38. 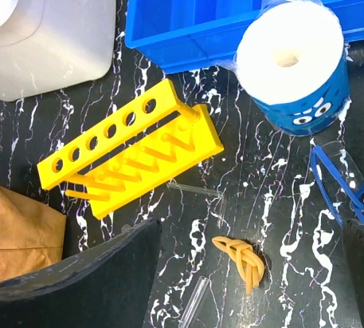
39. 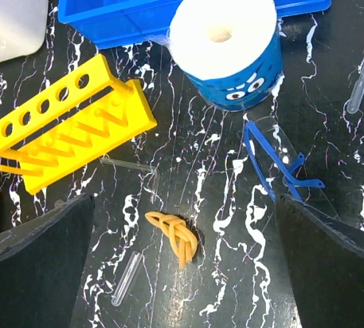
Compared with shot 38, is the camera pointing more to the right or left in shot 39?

right

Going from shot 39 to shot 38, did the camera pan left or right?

left

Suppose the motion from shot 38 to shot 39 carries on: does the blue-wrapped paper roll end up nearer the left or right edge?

left

